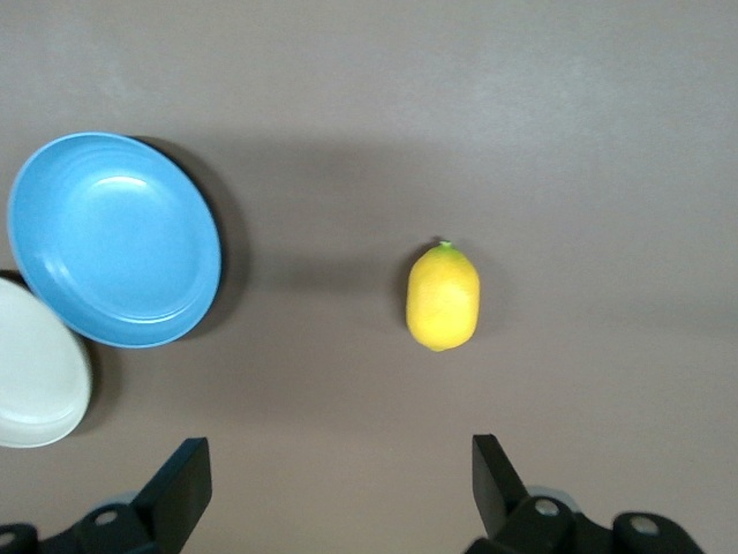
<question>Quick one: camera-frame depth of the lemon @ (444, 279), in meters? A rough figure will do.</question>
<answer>0.34</answer>
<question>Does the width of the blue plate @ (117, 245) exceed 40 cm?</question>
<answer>No</answer>
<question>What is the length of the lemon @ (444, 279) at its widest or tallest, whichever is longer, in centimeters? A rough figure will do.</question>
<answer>9</answer>
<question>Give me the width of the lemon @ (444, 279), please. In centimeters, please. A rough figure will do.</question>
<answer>6</answer>
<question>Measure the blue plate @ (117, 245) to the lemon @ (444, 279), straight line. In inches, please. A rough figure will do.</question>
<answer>12</answer>
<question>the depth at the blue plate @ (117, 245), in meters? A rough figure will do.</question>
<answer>0.41</answer>
